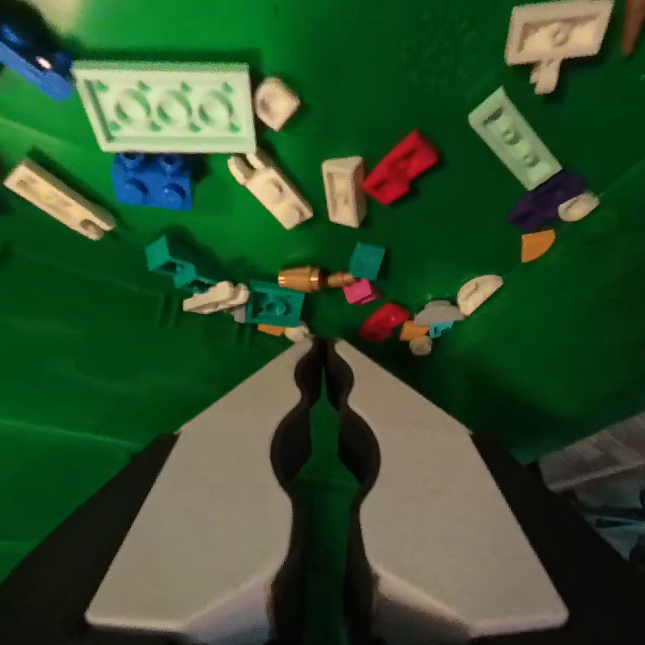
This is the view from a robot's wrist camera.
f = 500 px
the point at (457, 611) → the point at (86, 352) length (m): 0.114
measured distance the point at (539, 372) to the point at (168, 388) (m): 0.102
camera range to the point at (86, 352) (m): 0.136
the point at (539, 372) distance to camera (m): 0.131
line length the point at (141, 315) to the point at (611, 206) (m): 0.128
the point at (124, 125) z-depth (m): 0.110
